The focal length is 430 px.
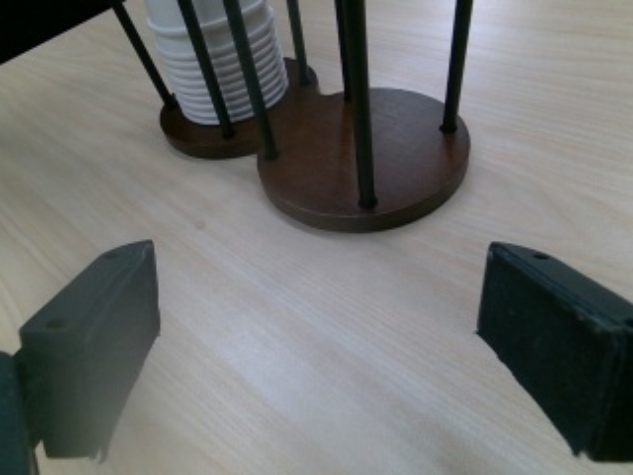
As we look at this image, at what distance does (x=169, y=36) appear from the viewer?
0.222m

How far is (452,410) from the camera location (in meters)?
0.141

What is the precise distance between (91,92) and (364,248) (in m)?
0.295

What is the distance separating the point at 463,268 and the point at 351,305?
48 millimetres

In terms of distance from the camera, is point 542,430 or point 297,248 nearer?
point 542,430

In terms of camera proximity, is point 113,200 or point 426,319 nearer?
point 426,319

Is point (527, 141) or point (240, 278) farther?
point (527, 141)

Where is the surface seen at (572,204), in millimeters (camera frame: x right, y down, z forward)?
(108, -14, 191)

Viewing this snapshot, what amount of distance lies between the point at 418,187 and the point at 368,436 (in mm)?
108

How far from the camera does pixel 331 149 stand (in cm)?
22.5

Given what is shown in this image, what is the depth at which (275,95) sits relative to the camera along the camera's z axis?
0.264 metres

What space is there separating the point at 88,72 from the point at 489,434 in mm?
422

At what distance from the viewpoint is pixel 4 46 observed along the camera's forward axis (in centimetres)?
59.9

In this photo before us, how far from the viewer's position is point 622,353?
0.063m

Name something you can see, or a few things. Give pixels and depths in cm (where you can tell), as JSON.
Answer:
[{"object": "cups", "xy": [228, 76], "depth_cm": 23.5}, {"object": "holder", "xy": [376, 157]}]

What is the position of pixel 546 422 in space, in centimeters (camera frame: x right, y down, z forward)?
(6.9, 5.6, 13.5)

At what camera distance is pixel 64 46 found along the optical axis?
1.454 feet

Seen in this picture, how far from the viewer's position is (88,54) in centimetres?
41.4
